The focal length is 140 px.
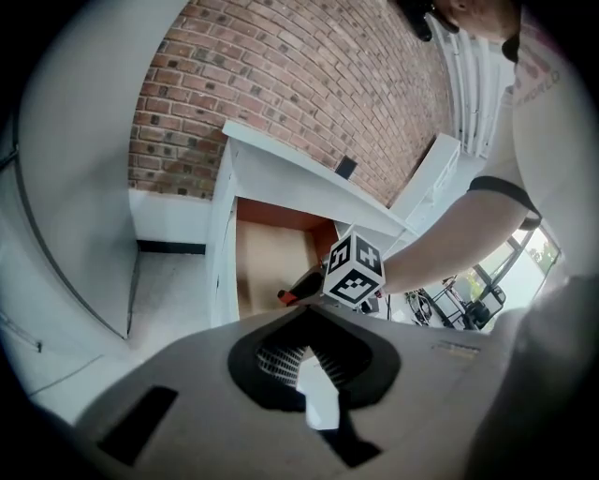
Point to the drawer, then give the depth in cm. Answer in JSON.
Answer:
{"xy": [271, 267], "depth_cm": 34.6}

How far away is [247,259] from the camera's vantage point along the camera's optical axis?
314 mm

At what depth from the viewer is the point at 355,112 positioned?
25.68 inches

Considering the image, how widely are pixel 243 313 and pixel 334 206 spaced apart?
0.954ft

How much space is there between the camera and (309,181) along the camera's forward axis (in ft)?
0.701

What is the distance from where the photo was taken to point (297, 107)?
53.3 cm

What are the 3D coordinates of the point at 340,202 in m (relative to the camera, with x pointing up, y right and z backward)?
(0.074, 0.076, -0.286)

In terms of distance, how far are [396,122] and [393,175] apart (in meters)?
0.558

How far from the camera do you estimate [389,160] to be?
107.3 cm

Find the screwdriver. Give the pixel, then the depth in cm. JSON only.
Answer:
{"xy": [292, 296], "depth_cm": 29.1}

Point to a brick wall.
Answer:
(299, 103)

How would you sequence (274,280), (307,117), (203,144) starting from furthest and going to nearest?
(307,117), (203,144), (274,280)

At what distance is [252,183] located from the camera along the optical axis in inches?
7.22

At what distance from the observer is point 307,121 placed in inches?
23.76

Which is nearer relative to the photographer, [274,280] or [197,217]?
[274,280]

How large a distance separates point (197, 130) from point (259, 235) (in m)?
0.548

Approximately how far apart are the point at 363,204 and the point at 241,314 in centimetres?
36.6

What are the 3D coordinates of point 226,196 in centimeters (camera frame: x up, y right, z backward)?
(6.1, -11.0, -18.5)

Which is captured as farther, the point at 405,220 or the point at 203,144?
the point at 405,220

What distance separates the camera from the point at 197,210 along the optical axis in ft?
1.993
